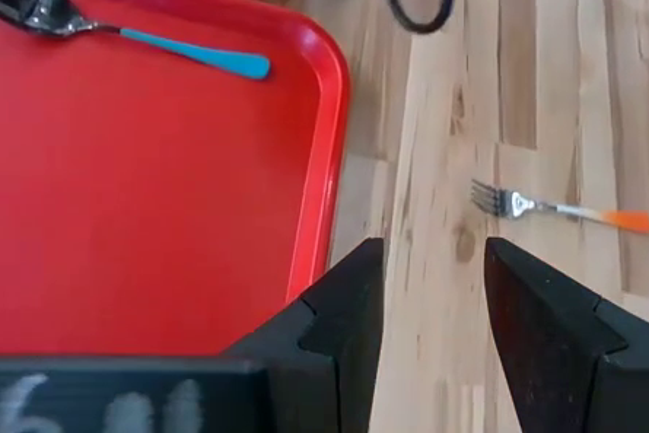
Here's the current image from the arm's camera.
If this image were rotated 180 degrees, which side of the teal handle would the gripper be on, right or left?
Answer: left
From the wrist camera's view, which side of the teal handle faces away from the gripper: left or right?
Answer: left
